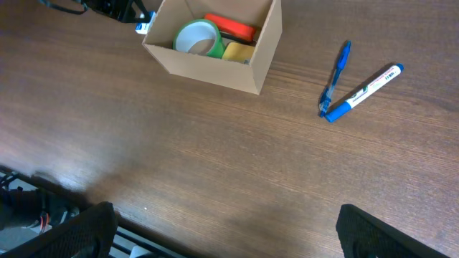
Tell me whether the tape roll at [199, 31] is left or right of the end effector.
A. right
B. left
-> B
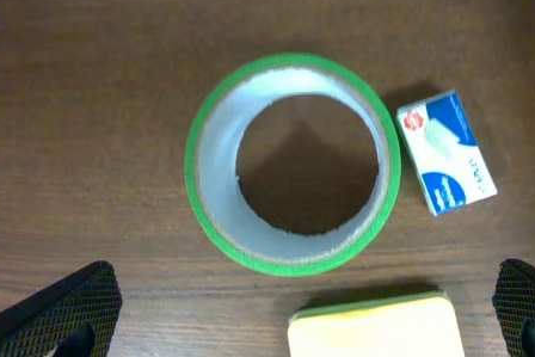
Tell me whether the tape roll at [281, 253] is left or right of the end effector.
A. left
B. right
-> A
